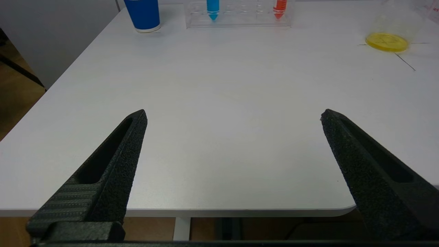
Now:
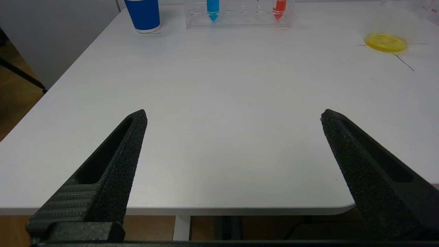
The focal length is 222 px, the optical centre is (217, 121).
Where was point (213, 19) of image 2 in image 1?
[213, 18]
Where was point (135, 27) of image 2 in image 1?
[135, 27]
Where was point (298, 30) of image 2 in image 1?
[298, 29]
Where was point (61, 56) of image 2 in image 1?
[61, 56]
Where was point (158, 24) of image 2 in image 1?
[158, 23]
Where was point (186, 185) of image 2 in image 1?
[186, 186]
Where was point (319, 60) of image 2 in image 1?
[319, 60]
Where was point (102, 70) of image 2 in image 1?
[101, 70]
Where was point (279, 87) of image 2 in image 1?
[279, 88]
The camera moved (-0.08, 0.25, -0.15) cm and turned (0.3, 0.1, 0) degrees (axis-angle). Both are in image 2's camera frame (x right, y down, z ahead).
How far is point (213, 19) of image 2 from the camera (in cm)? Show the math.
Match in image 1: (213, 18)
Lens distortion: small
Without the rotation = (213, 18) rotated by (-0.3, -0.1, 0) degrees = (213, 19)
Parallax in x = 213 - 213 = 0 px, too small to triangulate
Estimated depth ≈ 54.9 cm
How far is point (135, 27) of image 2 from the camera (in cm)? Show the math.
Match in image 1: (135, 27)
Lens distortion: small
Without the rotation = (135, 27) rotated by (-0.3, -0.1, 0) degrees = (135, 28)
Parallax in y = 28 - 27 = 1 px, too small to triangulate
Estimated depth ≈ 51.9 cm
